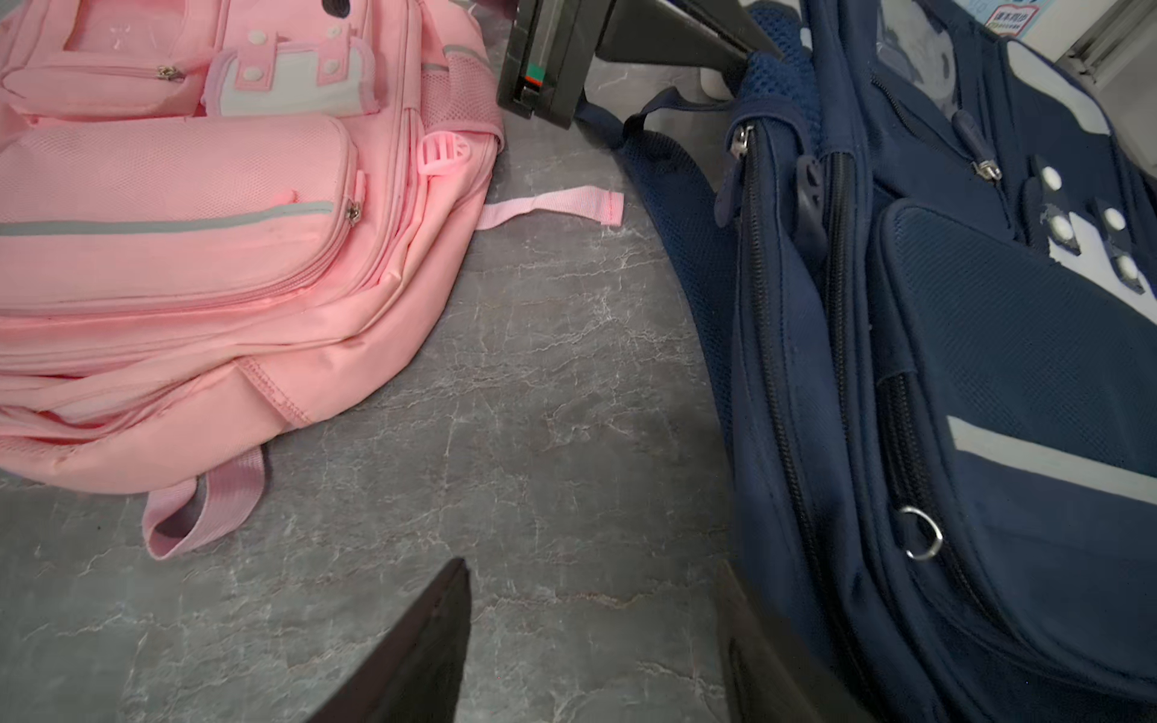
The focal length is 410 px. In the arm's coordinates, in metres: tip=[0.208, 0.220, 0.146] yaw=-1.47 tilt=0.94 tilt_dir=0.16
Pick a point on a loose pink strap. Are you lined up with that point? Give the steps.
Loose pink strap: at (551, 207)
Where the gripper would land if lowered straight down: (603, 582)
Error right in the image ≈ -0.038 m
Error up in the image ≈ 0.248 m
Image right, in the arm's axes = (cos(yaw), sin(yaw)) = (cos(-1.47), sin(-1.47)) = (0.101, -0.995)
Image up, in the arm's axes = (-sin(yaw), cos(yaw)) = (0.995, 0.101)
Move = error right × image right + error up × image up = -0.038 × (0.101, -0.995) + 0.248 × (0.995, 0.101) = (0.243, 0.063) m
Target = tip + move = (0.208, 0.220) + (0.243, 0.063) = (0.451, 0.283) m
Distance to move = √(0.243² + 0.063²) = 0.251 m
Lined up (within 0.02 m)? 0.251 ≥ 0.02, so no
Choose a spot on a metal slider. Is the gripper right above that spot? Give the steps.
Metal slider: at (743, 141)
Where the gripper would land if lowered straight down: (603, 582)
Error right in the image ≈ 0.063 m
Error up in the image ≈ 0.149 m
Image right, in the arm's axes = (cos(yaw), sin(yaw)) = (cos(-1.47), sin(-1.47)) = (0.101, -0.995)
Image up, in the arm's axes = (-sin(yaw), cos(yaw)) = (0.995, 0.101)
Move = error right × image right + error up × image up = 0.063 × (0.101, -0.995) + 0.149 × (0.995, 0.101) = (0.155, -0.048) m
Target = tip + move = (0.208, 0.220) + (0.155, -0.048) = (0.363, 0.172) m
Distance to move = √(0.155² + (-0.048)²) = 0.162 m
Lined up (within 0.02 m)? 0.162 ≥ 0.02, so no
